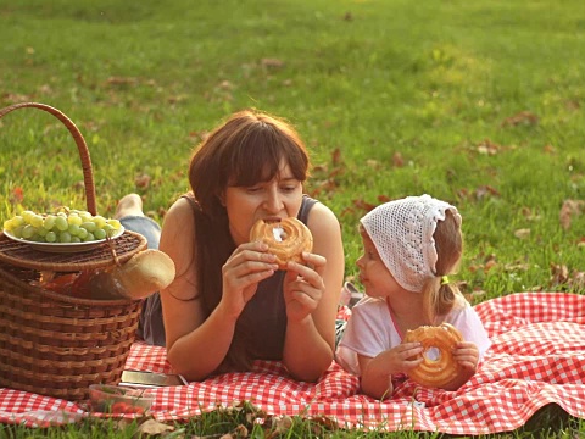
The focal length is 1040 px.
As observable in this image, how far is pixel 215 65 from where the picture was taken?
40.2 ft

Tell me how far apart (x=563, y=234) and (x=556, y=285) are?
0.98 metres

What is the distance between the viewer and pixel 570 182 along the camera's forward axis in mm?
7502

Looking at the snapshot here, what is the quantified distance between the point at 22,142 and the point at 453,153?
135 inches

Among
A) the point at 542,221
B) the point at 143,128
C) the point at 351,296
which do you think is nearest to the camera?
the point at 351,296

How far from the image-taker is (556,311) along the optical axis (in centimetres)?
503

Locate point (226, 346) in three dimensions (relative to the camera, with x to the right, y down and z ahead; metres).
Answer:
(-0.25, 0.47, 3.87)

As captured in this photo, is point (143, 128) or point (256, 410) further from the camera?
point (143, 128)

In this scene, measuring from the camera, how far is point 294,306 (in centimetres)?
375

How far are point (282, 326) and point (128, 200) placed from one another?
183cm

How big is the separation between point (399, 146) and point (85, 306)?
543 centimetres

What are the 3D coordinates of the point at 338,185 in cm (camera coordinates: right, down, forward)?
(33, -24, 754)

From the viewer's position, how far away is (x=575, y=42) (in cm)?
1418

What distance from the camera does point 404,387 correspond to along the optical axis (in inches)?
157

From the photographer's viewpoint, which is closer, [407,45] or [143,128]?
[143,128]

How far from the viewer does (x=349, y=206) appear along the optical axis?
6.84 meters

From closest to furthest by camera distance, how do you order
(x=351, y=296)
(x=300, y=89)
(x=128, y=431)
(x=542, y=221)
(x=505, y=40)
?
(x=128, y=431), (x=351, y=296), (x=542, y=221), (x=300, y=89), (x=505, y=40)

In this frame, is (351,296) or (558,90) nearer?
(351,296)

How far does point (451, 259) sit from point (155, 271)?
112cm

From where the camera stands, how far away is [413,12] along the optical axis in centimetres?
1705

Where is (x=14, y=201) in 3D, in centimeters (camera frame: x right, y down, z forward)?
(-169, -11, 635)

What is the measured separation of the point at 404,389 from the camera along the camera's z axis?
13.1 ft

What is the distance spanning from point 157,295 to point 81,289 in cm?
121
